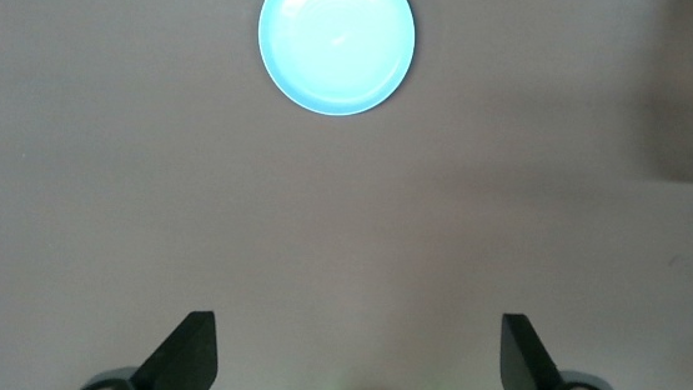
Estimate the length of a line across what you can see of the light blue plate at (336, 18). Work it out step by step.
True size ≈ 18.4 cm
Edge pixels: (259, 34), (413, 34)
Size in the image = 413 - 259 = 154 px
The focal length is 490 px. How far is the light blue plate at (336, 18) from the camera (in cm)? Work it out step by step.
Distance = focal length · true size / size in the image = 490 · 18.4 / 154 = 58.5 cm
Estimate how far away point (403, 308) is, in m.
0.677
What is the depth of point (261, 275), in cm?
67.7
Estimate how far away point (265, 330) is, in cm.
70.1
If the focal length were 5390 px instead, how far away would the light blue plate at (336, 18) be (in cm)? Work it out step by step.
Distance = focal length · true size / size in the image = 5390 · 18.4 / 154 = 644.0 cm
